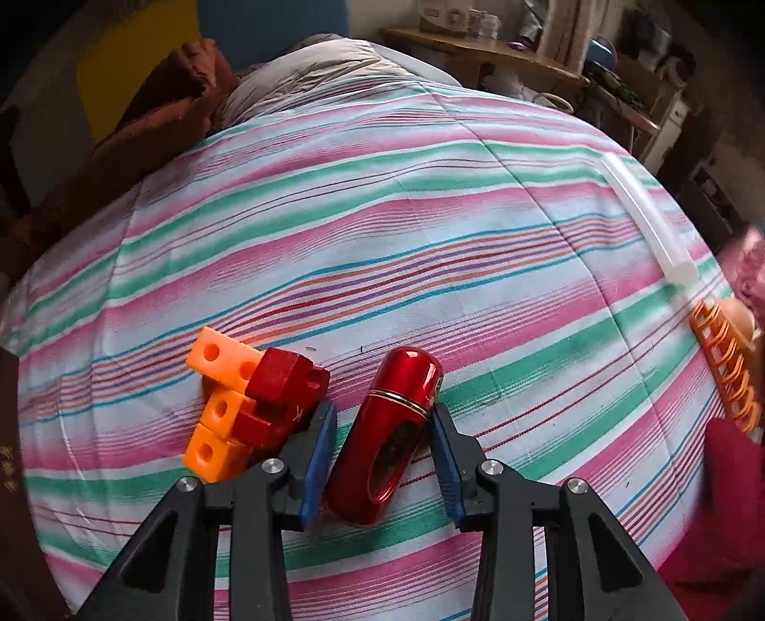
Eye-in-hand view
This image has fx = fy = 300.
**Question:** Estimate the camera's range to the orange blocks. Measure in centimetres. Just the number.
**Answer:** 10.1

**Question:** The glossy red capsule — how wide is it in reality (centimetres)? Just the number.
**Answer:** 2.4

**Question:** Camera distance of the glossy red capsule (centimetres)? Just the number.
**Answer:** 9.6

